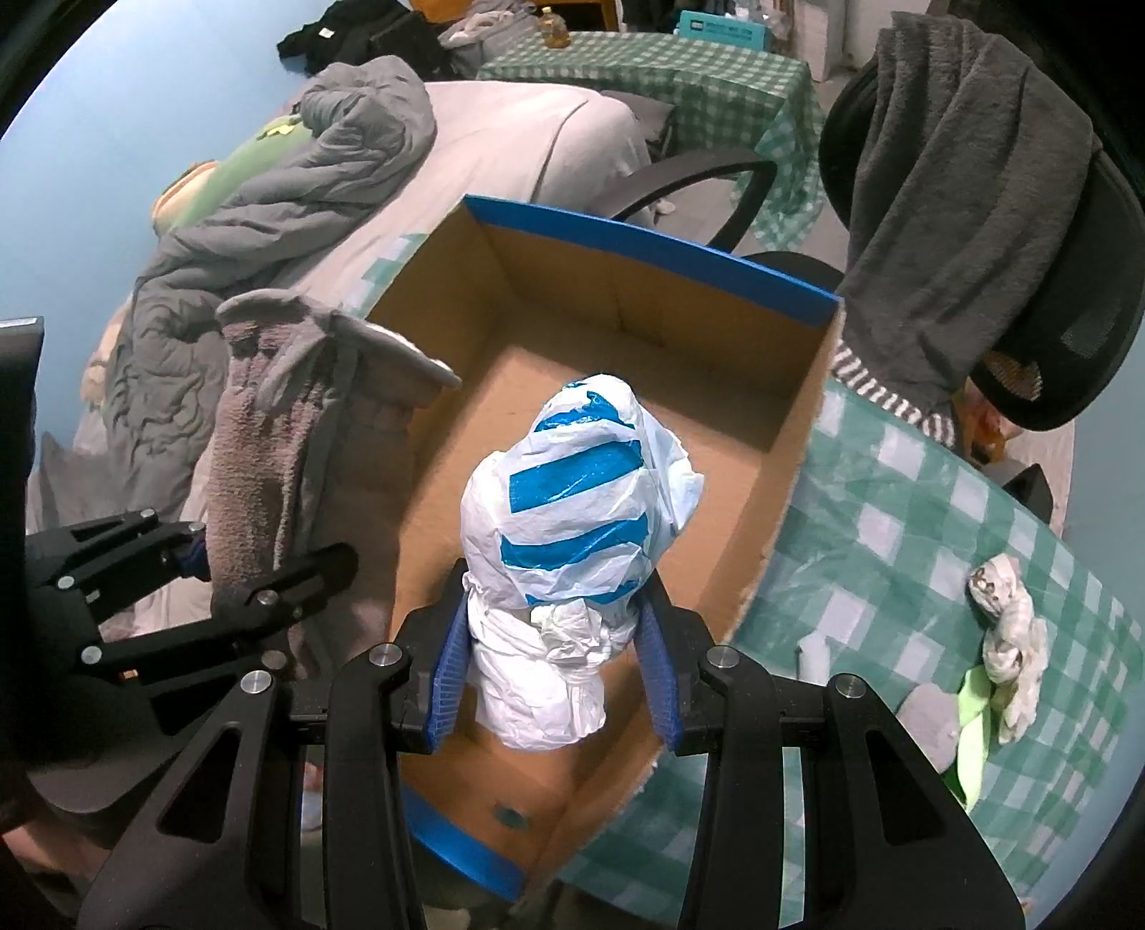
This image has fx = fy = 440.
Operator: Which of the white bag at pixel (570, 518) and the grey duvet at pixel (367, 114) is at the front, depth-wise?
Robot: the white bag
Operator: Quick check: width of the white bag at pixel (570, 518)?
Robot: 0.04 meters
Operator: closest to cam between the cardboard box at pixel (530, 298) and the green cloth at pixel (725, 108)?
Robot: the cardboard box
